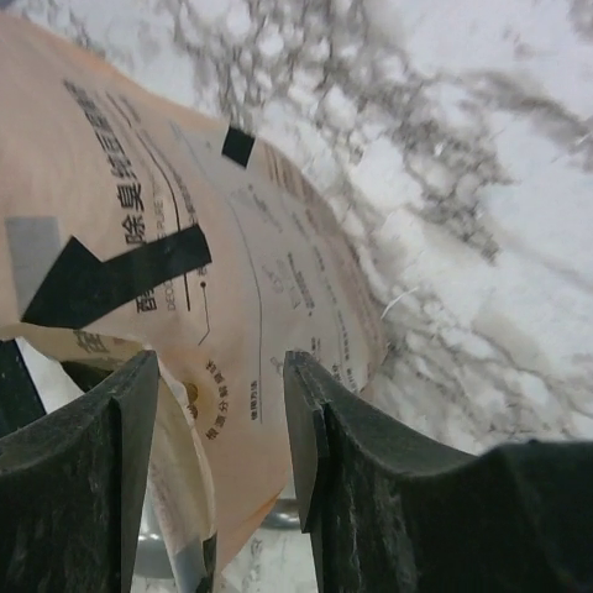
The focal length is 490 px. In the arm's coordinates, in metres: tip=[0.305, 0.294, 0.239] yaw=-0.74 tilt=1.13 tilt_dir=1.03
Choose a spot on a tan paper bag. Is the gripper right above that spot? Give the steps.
Tan paper bag: pixel (27, 188)
Where the gripper would land: (343, 382)
Gap right in the picture ≈ -0.055 m
Gap up in the picture ≈ 0.054 m
Picture right, in the arm's axes = (cos(yaw), sin(yaw)) = (cos(-0.74), sin(-0.74)) = (0.738, -0.674)
Picture up, in the arm's axes = (-sin(yaw), cos(yaw)) = (0.674, 0.738)
Move = gap right * picture right + gap up * picture up = -0.055 * (0.738, -0.674) + 0.054 * (0.674, 0.738) = (-0.004, 0.077) m
Goal = tip + move = (0.305, 0.294) + (-0.004, 0.077) = (0.301, 0.371) m
Length of the move = sqrt((-0.004)^2 + 0.077^2) = 0.077 m
Lined up (within 0.02 m)? 0.077 >= 0.02, so no
